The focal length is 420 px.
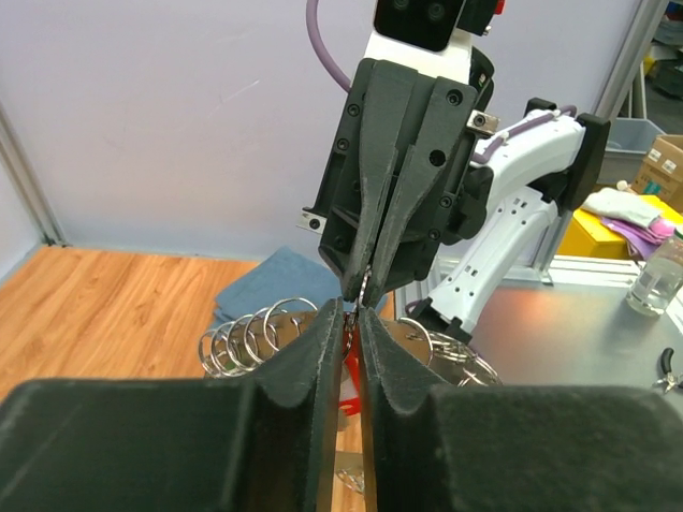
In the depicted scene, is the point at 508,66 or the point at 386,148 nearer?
the point at 386,148

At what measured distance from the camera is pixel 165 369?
24.82 inches

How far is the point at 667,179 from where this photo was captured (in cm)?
136.4

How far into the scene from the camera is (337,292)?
748mm

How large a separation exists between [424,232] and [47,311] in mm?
740

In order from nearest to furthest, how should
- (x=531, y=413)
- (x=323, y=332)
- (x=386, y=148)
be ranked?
(x=531, y=413) < (x=323, y=332) < (x=386, y=148)

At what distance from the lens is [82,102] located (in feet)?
2.36

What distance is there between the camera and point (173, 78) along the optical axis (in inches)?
27.01

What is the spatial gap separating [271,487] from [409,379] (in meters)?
0.04

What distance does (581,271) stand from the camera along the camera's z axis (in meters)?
0.84

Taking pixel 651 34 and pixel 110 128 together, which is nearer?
pixel 651 34

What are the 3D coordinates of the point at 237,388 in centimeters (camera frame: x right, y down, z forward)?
(-0.9, 1.1, 3.5)

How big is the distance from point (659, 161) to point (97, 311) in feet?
5.57

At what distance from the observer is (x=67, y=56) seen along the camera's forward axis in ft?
2.21

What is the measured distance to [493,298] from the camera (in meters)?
0.78

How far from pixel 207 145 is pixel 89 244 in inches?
15.20

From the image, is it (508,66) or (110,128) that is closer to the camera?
(508,66)

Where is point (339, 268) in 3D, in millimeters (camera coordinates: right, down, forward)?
(-1, 6, 196)

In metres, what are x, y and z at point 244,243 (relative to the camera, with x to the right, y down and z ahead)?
(-0.204, -0.027, 0.886)

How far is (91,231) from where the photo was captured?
0.89 m

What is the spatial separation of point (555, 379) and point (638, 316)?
254 millimetres

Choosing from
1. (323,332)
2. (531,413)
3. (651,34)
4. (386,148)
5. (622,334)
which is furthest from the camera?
(622,334)

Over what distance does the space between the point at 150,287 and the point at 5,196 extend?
1.078 ft
